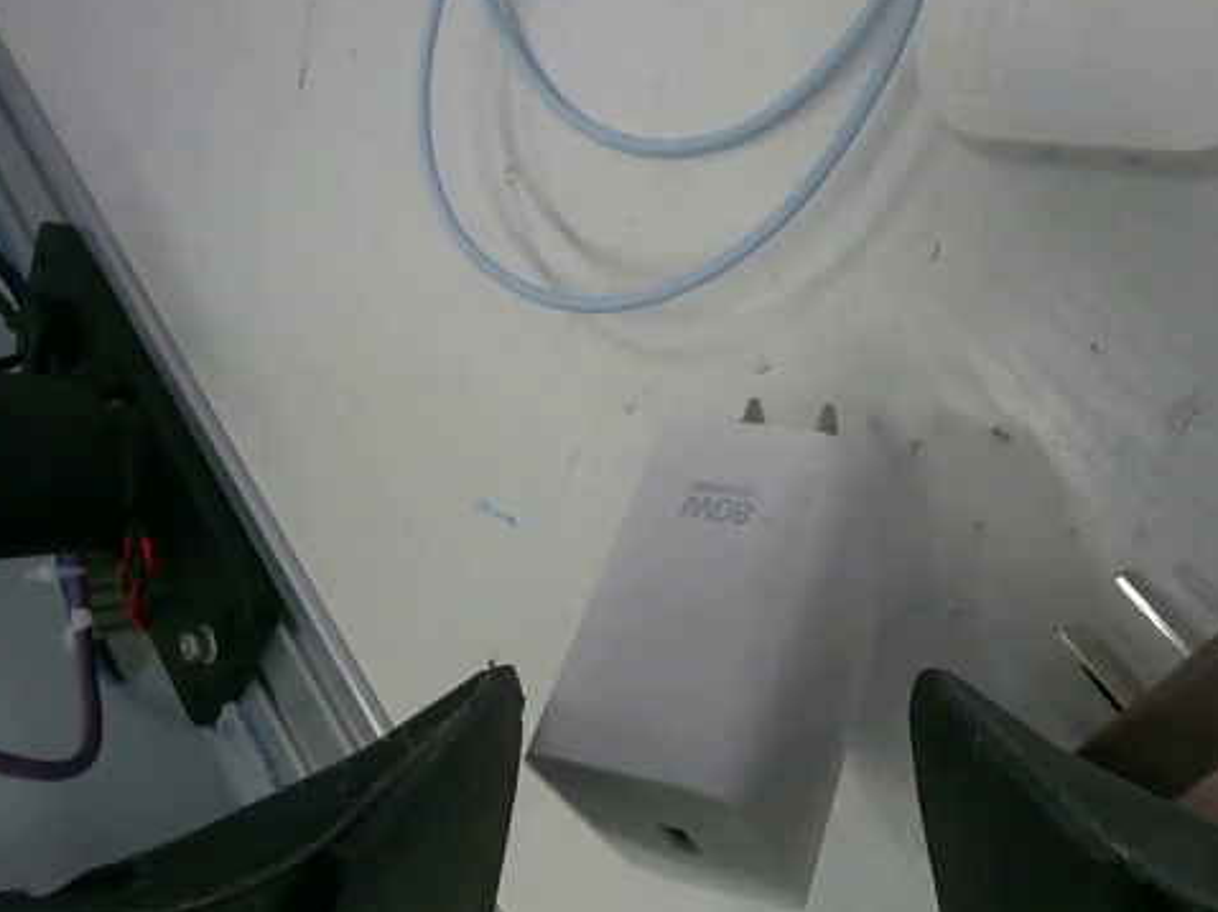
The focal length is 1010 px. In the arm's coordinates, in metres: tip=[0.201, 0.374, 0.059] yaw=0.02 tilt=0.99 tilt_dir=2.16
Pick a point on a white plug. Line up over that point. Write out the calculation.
White plug: pixel (717, 648)
Where the gripper would land: (714, 694)
Offset right in the image ≈ 0.008 m
Offset up in the image ≈ 0.009 m
Image right, in the arm's axes = (cos(yaw), sin(yaw)) = (cos(0.02), sin(0.02)) = (1.000, 0.020)
Image up, in the arm's axes = (-sin(yaw), cos(yaw)) = (-0.020, 1.000)
Move = offset right × image right + offset up × image up = 0.008 × (1.000, 0.020) + 0.009 × (-0.020, 1.000) = (0.008, 0.009) m
New position = tip + move = (0.201, 0.374) + (0.008, 0.009) = (0.209, 0.383) m
Length of the move = √(0.008² + 0.009²) = 0.012 m
Already lined up (within 0.02 m)? 0.012 < 0.02, so yes
